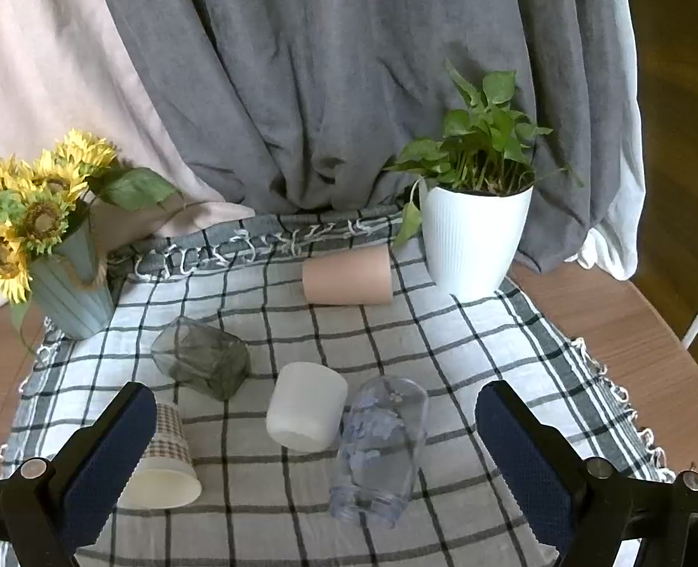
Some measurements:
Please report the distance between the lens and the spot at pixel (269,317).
Roughly 19.4in.
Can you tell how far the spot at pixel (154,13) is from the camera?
The depth is 13.7in.
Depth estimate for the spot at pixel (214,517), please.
That's 11.5in.
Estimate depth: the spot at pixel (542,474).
The depth is 2.8in.
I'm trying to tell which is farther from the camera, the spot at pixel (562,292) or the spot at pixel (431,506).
The spot at pixel (562,292).
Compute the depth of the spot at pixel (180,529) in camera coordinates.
It's 11.0in away.
